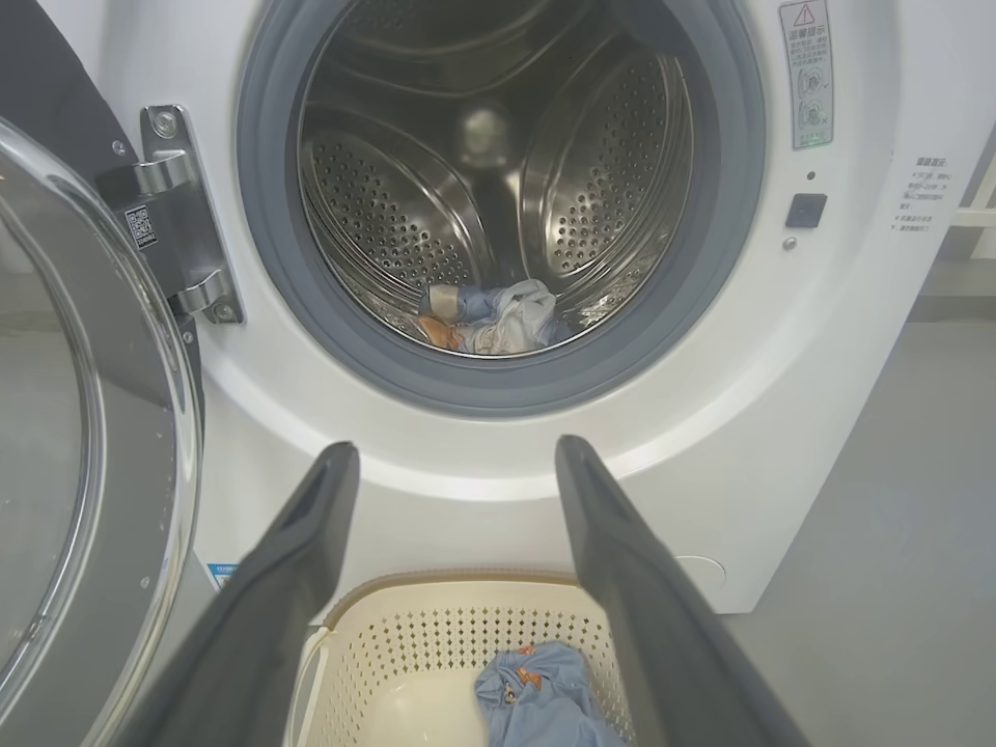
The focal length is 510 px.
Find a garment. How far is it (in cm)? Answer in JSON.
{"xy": [488, 323], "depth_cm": 52.3}
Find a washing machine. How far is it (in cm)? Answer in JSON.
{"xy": [211, 174], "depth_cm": 32.4}
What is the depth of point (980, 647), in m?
0.53
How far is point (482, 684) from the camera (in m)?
0.50
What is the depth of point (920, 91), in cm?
28.1
